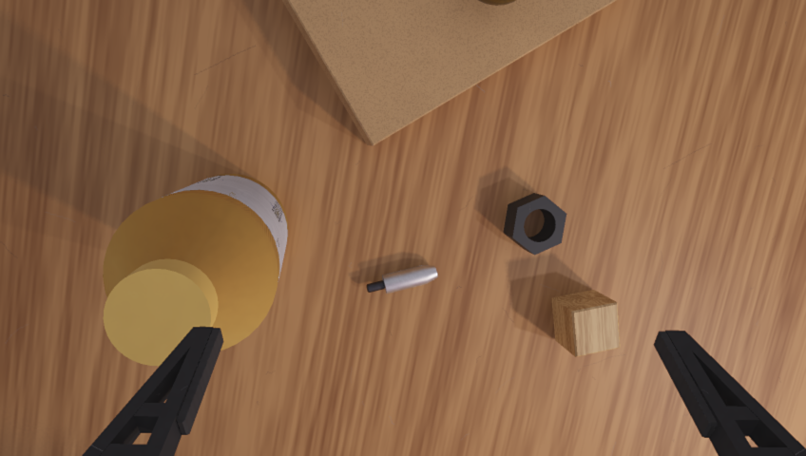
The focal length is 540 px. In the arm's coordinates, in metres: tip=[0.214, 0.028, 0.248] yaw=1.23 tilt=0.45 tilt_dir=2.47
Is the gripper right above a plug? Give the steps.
Plug: at (404, 279)
Spot straight below the gripper: (358, 211)
Offset right in the picture ≈ 0.026 m
Offset up in the picture ≈ -0.040 m
Picture right, in the arm's axes = (cos(yaw), sin(yaw)) = (cos(1.23), sin(1.23)) = (0.334, 0.942)
Picture up, in the arm's axes = (-sin(yaw), cos(yaw)) = (-0.942, 0.334)
Move = offset right · picture right + offset up · picture up = 0.026 · (0.334, 0.942) + (-0.040) · (-0.942, 0.334) = (0.046, 0.011) m
New position = tip + move = (0.214, 0.028) + (0.046, 0.011) = (0.260, 0.039) m
Length of the move = √(0.046² + 0.011²) = 0.047 m
Lined up (within 0.02 m)? 0.047 ≥ 0.02, so no
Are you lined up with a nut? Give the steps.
Nut: at (548, 228)
Spot straight below the gripper: (358, 211)
Offset right in the picture ≈ 0.118 m
Offset up in the picture ≈ -0.010 m
Picture right, in the arm's axes = (cos(yaw), sin(yaw)) = (cos(1.23), sin(1.23)) = (0.334, 0.942)
Picture up, in the arm's axes = (-sin(yaw), cos(yaw)) = (-0.942, 0.334)
Move = offset right · picture right + offset up · picture up = 0.118 · (0.334, 0.942) + (-0.010) · (-0.942, 0.334) = (0.049, 0.108) m
New position = tip + move = (0.214, 0.028) + (0.049, 0.108) = (0.263, 0.136) m
Length of the move = √(0.049² + 0.108²) = 0.119 m
Lined up (within 0.02 m)? 0.119 ≥ 0.02, so no
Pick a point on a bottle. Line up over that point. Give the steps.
Bottle: at (194, 266)
Spot straight below the gripper: (358, 211)
Offset right in the picture ≈ -0.066 m
Offset up in the picture ≈ 0.003 m
Picture right, in the arm's axes = (cos(yaw), sin(yaw)) = (cos(1.23), sin(1.23)) = (0.334, 0.942)
Picture up, in the arm's axes = (-sin(yaw), cos(yaw)) = (-0.942, 0.334)
Move = offset right · picture right + offset up · picture up = -0.066 · (0.334, 0.942) + 0.003 · (-0.942, 0.334) = (-0.025, -0.061) m
New position = tip + move = (0.214, 0.028) + (-0.025, -0.061) = (0.189, -0.033) m
Length of the move = √((-0.025)² + (-0.061)²) = 0.066 m
Lined up before the move (within 0.02 m)? 0.066 ≥ 0.02, so no
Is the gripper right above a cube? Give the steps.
Cube: at (585, 322)
Spot straight below the gripper: (358, 211)
Offset right in the picture ≈ 0.136 m
Offset up in the picture ≈ -0.065 m
Picture right, in the arm's axes = (cos(yaw), sin(yaw)) = (cos(1.23), sin(1.23)) = (0.334, 0.942)
Picture up, in the arm's axes = (-sin(yaw), cos(yaw)) = (-0.942, 0.334)
Move = offset right · picture right + offset up · picture up = 0.136 · (0.334, 0.942) + (-0.065) · (-0.942, 0.334) = (0.107, 0.106) m
New position = tip + move = (0.214, 0.028) + (0.107, 0.106) = (0.321, 0.134) m
Length of the move = √(0.107² + 0.106²) = 0.151 m
Lined up (within 0.02 m)? 0.151 ≥ 0.02, so no
